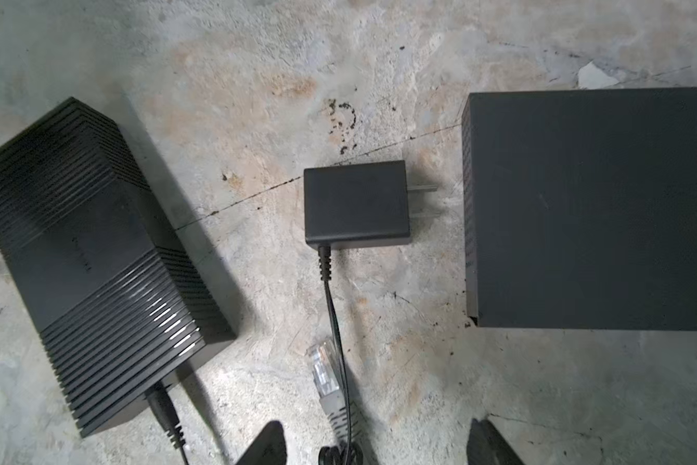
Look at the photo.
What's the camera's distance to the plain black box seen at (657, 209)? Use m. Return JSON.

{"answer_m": 0.153}

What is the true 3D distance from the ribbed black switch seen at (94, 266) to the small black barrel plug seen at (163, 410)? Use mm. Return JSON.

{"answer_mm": 70}

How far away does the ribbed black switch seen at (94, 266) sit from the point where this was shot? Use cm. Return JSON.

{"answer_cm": 16.4}

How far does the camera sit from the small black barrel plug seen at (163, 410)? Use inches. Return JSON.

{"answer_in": 6.3}

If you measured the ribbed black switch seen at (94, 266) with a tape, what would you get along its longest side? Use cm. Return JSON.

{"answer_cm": 13.8}

